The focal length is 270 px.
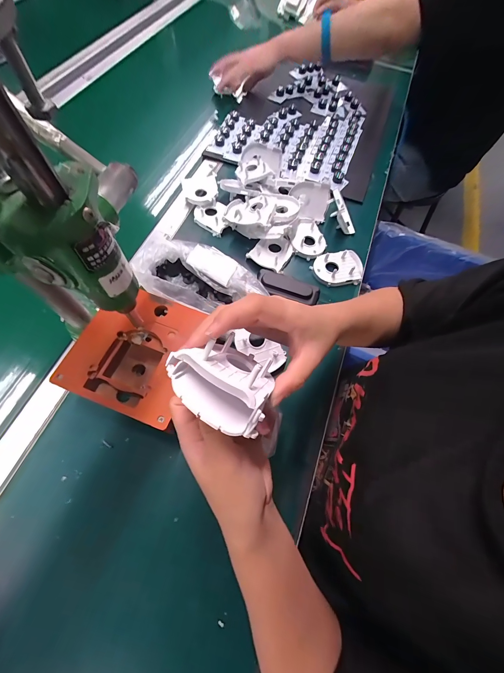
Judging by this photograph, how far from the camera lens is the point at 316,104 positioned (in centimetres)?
67.0

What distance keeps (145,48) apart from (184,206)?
94.7 cm

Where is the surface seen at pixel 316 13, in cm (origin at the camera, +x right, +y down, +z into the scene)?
(20.3, -102.3, 86.3)

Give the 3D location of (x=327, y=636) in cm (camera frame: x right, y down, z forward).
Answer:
(6.1, 24.3, 22.0)

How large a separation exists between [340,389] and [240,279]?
0.737 ft

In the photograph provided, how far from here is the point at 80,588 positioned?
0.951 feet

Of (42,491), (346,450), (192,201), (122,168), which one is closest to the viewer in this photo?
(122,168)

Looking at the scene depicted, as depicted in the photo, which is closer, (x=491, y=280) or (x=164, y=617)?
(x=491, y=280)

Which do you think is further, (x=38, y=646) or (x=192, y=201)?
(x=192, y=201)

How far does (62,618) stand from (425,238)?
96.9 centimetres

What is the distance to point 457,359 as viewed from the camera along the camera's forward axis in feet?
0.750

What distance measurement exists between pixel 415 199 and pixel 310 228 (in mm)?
680

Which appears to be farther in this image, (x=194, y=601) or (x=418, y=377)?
(x=194, y=601)

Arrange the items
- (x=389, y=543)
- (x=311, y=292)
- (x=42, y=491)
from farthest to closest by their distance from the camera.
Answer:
(x=311, y=292) → (x=42, y=491) → (x=389, y=543)

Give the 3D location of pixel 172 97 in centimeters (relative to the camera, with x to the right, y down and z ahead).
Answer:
(-33.1, -99.3, 112.8)

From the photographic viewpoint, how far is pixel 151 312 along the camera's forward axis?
35.5 centimetres

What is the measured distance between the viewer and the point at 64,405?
1.215 feet

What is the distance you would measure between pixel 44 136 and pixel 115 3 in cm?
131.6

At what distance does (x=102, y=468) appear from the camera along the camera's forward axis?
0.341 m

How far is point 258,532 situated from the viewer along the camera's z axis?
0.202 m

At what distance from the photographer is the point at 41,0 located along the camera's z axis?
1001mm

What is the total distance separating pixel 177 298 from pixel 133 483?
0.247 meters

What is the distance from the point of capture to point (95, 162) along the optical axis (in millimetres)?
233
